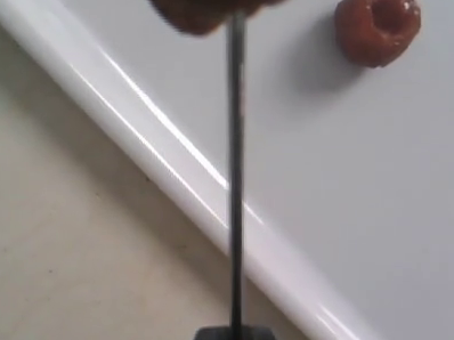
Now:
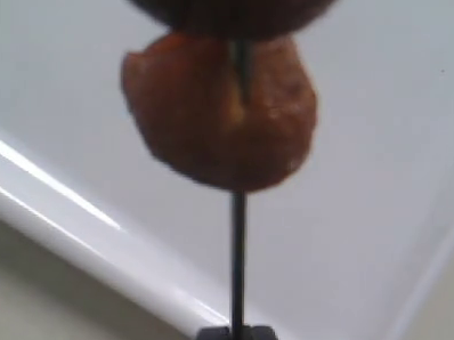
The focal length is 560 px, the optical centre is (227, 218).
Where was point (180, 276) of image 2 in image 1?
[339, 310]
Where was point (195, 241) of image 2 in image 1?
[356, 281]
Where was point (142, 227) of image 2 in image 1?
[313, 261]
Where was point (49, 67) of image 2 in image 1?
[265, 116]
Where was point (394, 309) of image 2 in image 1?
out of view
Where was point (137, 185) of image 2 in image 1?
[316, 224]
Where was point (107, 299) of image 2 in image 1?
[273, 318]
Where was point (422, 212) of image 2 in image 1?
out of view
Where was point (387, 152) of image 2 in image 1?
out of view
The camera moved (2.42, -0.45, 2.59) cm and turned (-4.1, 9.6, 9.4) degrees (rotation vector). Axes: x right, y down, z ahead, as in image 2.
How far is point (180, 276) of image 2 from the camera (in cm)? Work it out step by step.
Same point in image 1: (339, 310)
Lens distortion: small
Without the rotation = (339, 310) rotated by (4.1, -9.6, -9.4) degrees = (253, 257)
Disparity in x = 253 - 180 = 73 px
Pixels from centre = 253 - 227 = 26 px
Depth = (focal length · move right - pixels from centre · move ahead) / disparity = (560 · 2.42 - 26 · 2.59) / 73 = (1355.2 - 67.34) / 73 = 1287.86 / 73 = 17.6 cm
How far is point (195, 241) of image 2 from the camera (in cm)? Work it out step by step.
Same point in image 1: (356, 281)
Lens distortion: small
Without the rotation = (356, 281) rotated by (4.1, -9.6, -9.4) degrees = (265, 226)
Disparity in x = 265 - 195 = 70 px
Pixels from centre = 265 - 227 = 38 px
Depth = (focal length · move right - pixels from centre · move ahead) / disparity = (560 · 2.42 - 38 · 2.59) / 70 = (1355.2 - 98.42) / 70 = 1256.78 / 70 = 18.0 cm
